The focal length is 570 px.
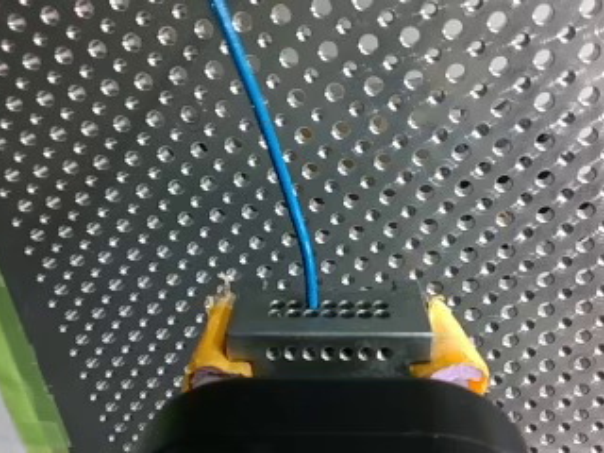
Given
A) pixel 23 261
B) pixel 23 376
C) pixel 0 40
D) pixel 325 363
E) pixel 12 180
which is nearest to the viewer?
pixel 325 363

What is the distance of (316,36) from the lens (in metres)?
0.28

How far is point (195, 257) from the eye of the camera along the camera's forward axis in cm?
34.9

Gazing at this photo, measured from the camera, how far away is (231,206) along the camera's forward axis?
330 mm

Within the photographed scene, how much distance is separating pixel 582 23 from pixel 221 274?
23.4 centimetres

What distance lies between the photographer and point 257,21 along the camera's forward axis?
28.4 cm

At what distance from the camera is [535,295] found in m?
0.32

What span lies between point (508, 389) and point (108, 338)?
26.7 cm

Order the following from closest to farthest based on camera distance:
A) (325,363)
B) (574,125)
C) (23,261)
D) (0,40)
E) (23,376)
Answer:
(325,363) → (574,125) → (0,40) → (23,261) → (23,376)

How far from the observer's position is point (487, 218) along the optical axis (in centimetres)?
30.5

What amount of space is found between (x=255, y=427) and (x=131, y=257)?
0.984ft

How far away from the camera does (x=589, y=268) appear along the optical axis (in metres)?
0.31

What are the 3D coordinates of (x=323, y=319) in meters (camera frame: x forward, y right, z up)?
(0.116, 0.004, -0.019)

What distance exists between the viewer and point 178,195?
333 mm

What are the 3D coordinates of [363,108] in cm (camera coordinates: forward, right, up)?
(29.5, 3.2, 6.1)

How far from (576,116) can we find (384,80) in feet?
0.31

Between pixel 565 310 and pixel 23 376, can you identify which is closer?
pixel 565 310

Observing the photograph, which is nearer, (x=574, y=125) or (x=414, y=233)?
(x=574, y=125)

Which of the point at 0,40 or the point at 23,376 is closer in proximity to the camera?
the point at 0,40

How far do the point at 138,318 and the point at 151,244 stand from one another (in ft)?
0.19

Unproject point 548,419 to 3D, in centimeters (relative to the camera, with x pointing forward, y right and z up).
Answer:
(35.6, 15.7, -12.3)

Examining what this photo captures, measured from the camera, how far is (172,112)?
0.31m

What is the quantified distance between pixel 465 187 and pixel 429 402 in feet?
0.79
